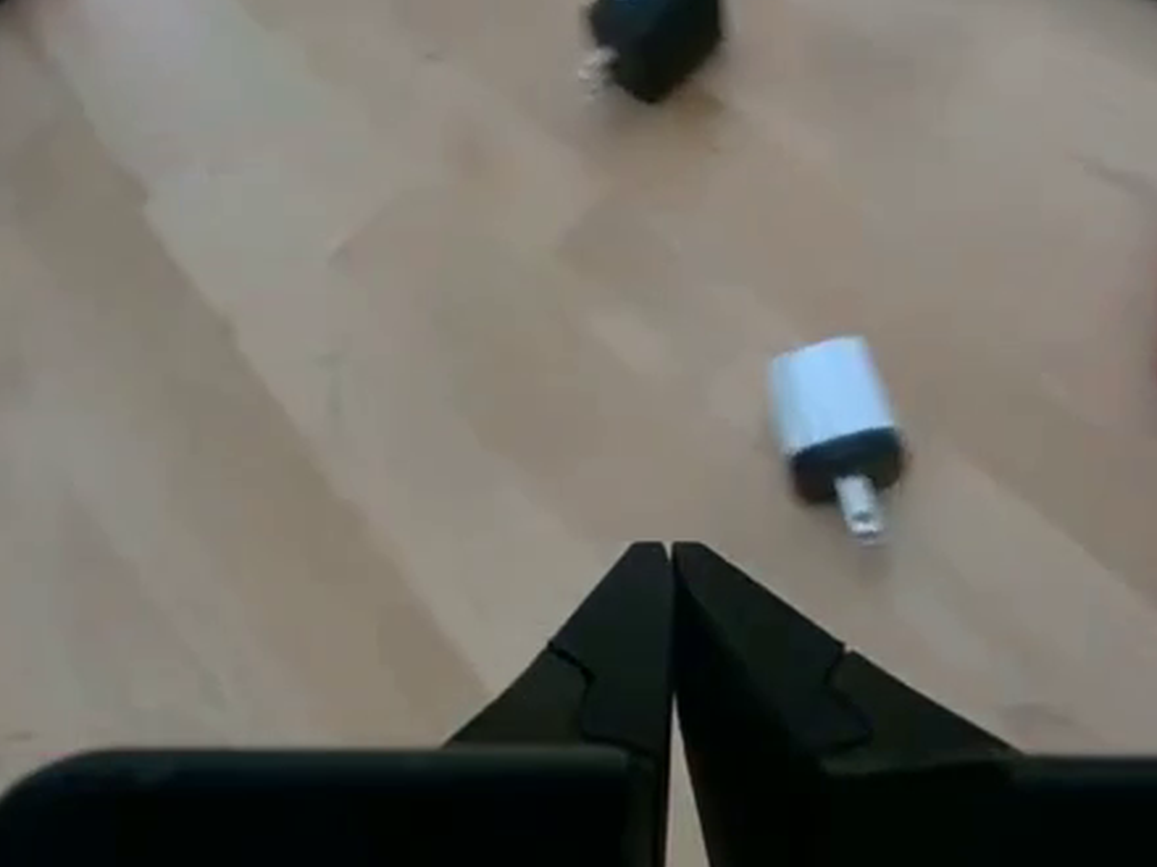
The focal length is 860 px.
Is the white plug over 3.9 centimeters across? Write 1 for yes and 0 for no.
0
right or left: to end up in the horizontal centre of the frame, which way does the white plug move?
Left.
